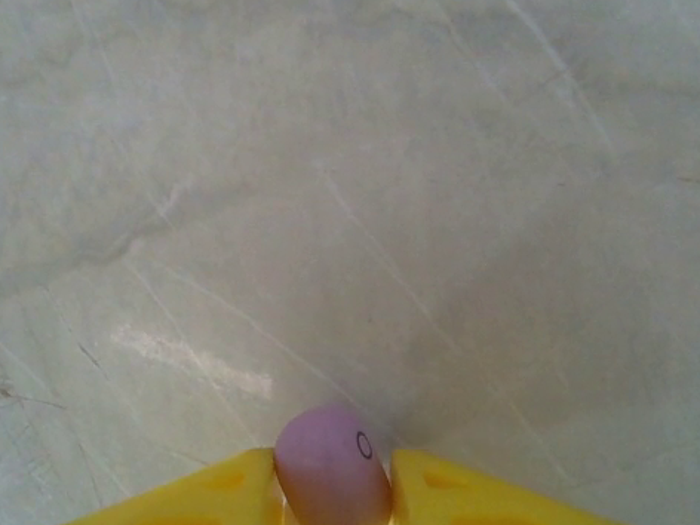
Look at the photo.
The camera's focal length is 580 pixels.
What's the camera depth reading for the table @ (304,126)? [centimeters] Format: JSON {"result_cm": 8.6}
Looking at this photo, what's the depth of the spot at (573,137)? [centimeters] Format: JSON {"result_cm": 7.9}
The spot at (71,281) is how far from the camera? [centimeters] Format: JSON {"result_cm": 10.2}
